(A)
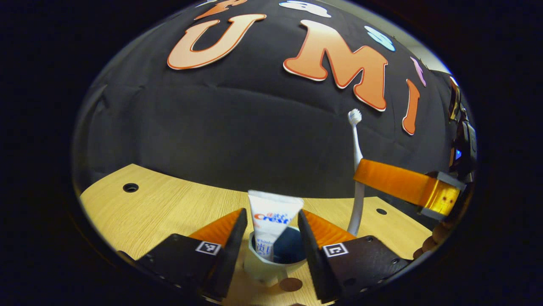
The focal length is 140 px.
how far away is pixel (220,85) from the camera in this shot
29 centimetres
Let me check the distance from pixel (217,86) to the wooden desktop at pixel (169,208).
37 centimetres
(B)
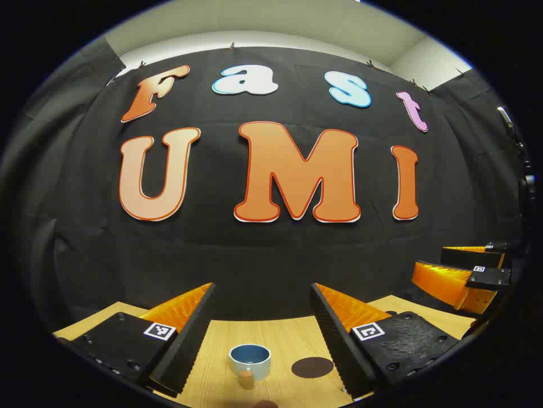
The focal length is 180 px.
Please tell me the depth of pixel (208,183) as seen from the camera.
39 centimetres
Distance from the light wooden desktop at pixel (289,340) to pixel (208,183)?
48 centimetres
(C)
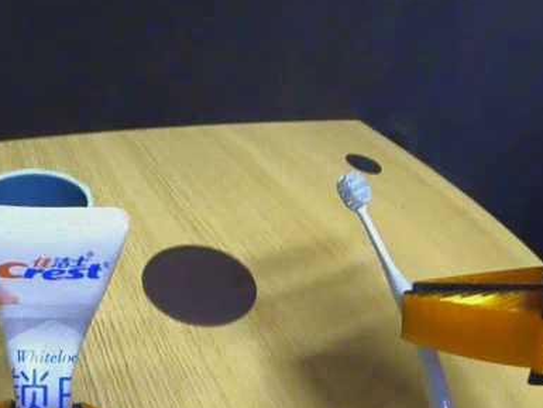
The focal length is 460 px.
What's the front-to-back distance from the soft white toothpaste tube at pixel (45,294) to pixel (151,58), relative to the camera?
36 centimetres
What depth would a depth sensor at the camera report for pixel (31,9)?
35 centimetres
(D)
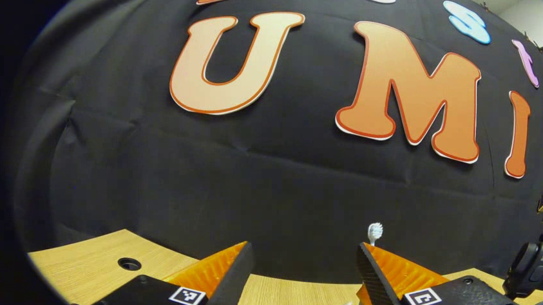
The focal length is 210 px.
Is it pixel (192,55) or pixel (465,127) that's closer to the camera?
Pixel (465,127)
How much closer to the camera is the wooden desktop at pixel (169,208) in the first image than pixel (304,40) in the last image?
15 centimetres
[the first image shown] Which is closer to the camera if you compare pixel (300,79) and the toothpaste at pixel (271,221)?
The toothpaste at pixel (271,221)
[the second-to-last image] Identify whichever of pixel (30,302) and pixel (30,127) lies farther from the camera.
Pixel (30,127)
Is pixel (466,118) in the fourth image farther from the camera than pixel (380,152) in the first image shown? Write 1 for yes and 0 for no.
0
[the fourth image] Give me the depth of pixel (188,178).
43 centimetres
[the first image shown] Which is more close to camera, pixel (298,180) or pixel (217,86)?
Pixel (217,86)
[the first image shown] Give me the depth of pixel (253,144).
35 centimetres
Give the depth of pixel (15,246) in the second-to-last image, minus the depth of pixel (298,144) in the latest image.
-27 centimetres
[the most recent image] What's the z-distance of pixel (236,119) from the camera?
41 centimetres
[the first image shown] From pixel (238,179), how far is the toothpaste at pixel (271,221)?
28 centimetres
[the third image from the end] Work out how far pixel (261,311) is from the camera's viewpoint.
40 centimetres
